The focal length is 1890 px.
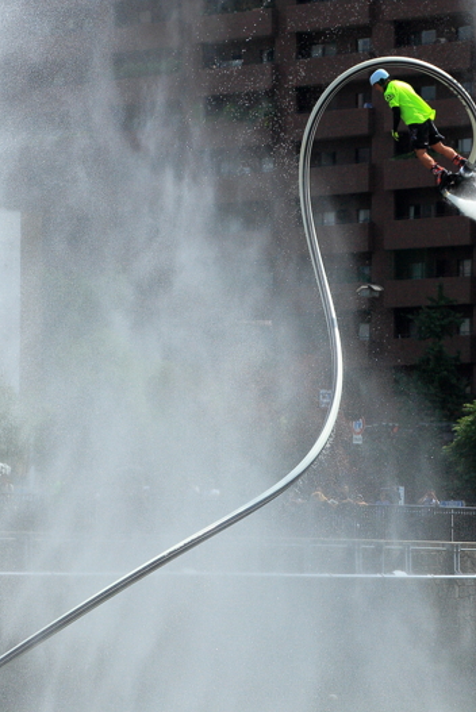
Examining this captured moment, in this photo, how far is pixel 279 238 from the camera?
250ft

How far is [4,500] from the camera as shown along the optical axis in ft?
163

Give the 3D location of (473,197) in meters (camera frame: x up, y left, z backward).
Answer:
(2.31, -3.44, -27.52)

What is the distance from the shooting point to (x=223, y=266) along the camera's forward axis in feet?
209

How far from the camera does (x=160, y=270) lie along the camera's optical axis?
51247 mm

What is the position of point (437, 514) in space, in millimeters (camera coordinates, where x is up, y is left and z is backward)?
(-4981, -6279, -59371)

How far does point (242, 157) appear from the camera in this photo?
55.5 metres

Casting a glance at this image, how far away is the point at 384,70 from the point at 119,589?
7177 millimetres

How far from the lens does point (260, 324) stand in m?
68.6

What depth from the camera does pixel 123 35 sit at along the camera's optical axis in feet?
130

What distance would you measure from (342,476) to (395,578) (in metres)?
22.8

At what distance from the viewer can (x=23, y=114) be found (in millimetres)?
37109

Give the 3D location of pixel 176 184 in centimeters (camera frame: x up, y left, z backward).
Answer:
(455, 163, -5010)

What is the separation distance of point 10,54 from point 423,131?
581 inches

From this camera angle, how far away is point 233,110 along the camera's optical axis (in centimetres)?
6508
